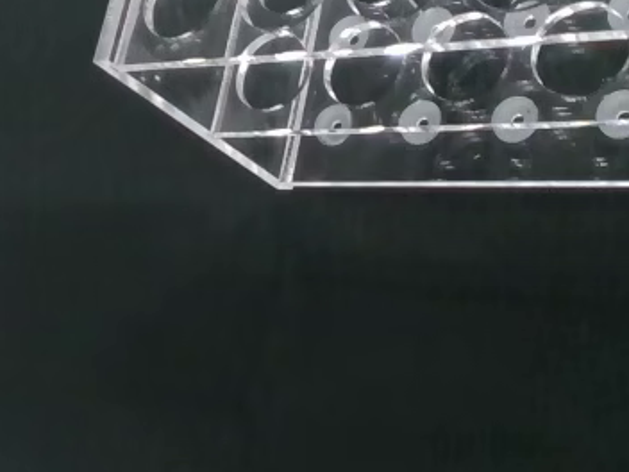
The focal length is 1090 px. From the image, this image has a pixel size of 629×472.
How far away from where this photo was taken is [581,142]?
0.243 meters

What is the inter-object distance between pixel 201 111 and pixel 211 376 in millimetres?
70

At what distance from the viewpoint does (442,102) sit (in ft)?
0.849

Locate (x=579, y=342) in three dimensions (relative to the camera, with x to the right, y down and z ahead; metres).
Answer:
(0.055, 0.022, 0.232)

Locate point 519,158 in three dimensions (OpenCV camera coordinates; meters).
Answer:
(0.047, -0.018, 0.249)

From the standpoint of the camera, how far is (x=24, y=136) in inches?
13.25

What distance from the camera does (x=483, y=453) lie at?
235mm

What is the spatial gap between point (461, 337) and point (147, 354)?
0.087 meters

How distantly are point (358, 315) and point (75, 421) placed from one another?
0.086 metres

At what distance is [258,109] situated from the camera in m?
0.261

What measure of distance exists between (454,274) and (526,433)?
0.128 ft

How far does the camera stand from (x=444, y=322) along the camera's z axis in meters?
0.248

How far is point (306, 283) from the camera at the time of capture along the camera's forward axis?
0.883ft

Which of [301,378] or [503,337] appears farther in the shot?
[301,378]

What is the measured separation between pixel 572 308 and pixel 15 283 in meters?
0.165

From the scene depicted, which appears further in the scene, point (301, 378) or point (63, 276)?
point (63, 276)

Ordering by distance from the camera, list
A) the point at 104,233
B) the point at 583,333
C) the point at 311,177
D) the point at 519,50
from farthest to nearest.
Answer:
the point at 104,233 → the point at 311,177 → the point at 519,50 → the point at 583,333

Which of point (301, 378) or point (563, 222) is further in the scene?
point (301, 378)

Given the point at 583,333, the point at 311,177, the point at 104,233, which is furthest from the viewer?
the point at 104,233

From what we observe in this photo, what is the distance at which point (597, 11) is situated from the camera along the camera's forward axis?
0.245 m

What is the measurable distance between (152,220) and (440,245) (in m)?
0.087

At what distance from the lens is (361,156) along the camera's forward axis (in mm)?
270

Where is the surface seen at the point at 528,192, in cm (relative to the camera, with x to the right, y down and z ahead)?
(4.8, -1.0, 24.7)
